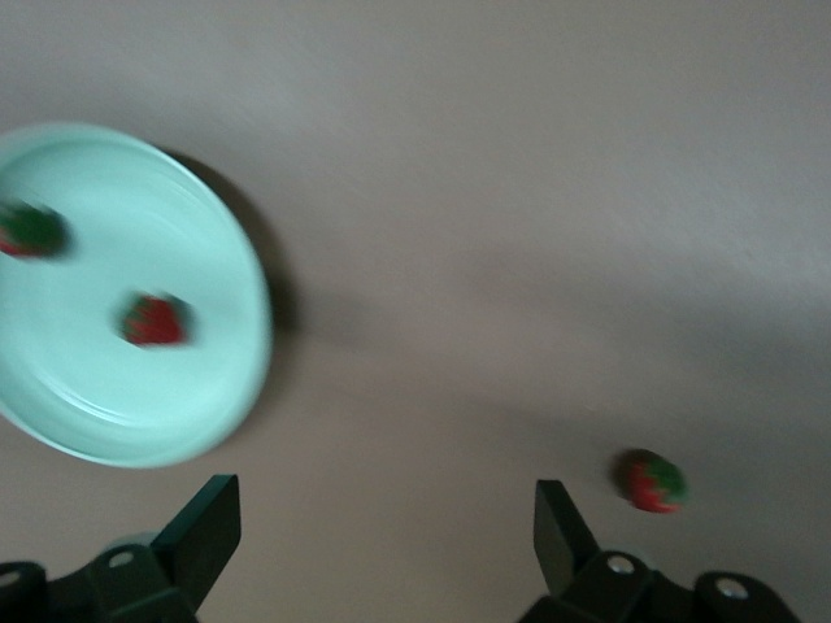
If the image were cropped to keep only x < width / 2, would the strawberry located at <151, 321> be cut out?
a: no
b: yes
a
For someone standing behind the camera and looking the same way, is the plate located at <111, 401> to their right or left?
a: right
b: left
b
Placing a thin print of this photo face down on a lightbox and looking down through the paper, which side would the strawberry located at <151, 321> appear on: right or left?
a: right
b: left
a
